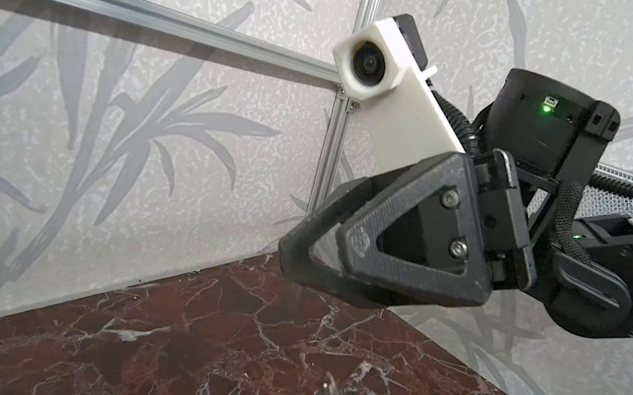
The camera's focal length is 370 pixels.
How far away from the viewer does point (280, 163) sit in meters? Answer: 0.818m
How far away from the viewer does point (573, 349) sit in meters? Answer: 0.594m
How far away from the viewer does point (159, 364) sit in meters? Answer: 0.493m
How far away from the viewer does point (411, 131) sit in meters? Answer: 0.203m
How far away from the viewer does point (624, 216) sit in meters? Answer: 0.240m
